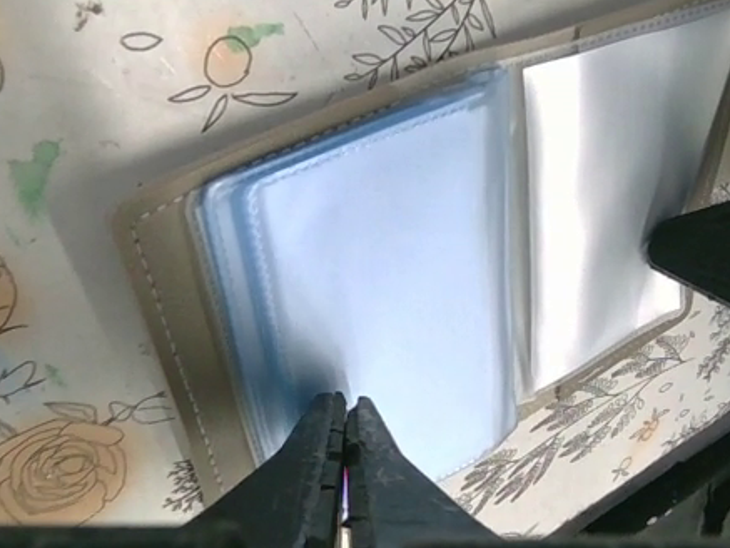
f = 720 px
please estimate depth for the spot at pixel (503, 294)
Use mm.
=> 167
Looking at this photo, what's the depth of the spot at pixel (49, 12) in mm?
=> 103
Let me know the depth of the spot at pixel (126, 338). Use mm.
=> 128
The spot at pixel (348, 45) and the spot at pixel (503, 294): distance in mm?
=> 68
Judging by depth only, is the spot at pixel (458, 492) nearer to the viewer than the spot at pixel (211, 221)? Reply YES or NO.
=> NO
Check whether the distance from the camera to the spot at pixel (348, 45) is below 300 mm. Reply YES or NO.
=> YES
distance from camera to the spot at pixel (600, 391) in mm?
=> 223
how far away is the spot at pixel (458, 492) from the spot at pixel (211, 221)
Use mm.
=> 123
